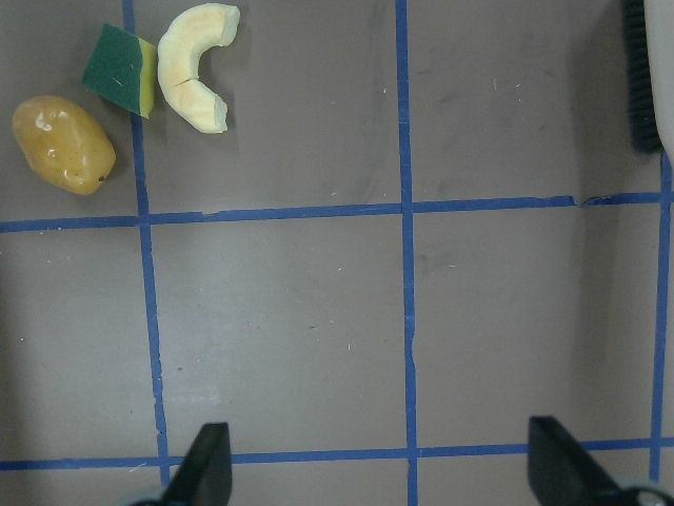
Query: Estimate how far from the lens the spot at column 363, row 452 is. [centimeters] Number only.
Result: 47.8
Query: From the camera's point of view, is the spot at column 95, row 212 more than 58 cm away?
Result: No
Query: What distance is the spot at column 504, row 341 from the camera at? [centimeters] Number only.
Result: 46.4
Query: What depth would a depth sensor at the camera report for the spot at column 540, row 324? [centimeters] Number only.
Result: 46.1
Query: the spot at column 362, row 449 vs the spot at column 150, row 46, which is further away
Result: spot at column 362, row 449
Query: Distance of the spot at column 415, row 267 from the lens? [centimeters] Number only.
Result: 45.6
